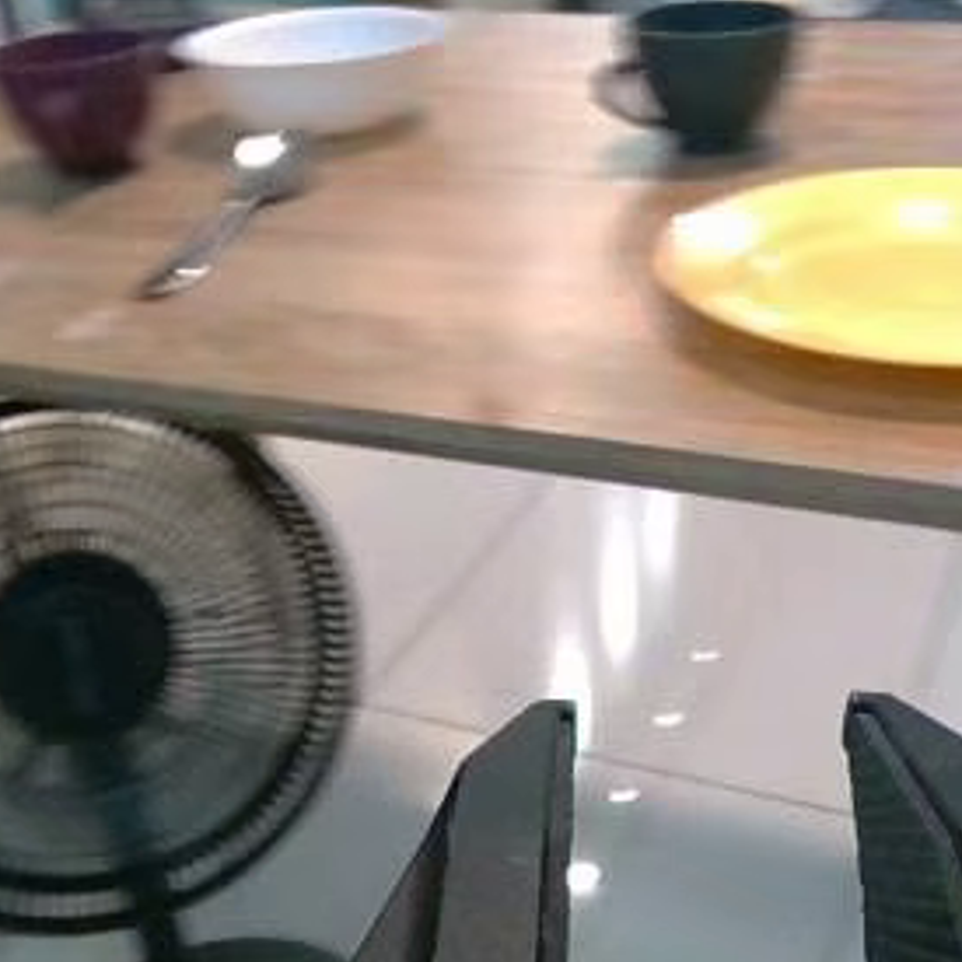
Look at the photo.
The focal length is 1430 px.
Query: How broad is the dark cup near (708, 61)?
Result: ~7.8 cm.
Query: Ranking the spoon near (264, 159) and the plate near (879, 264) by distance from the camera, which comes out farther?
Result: The spoon.
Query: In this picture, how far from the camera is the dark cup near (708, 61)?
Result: ~68.1 cm.
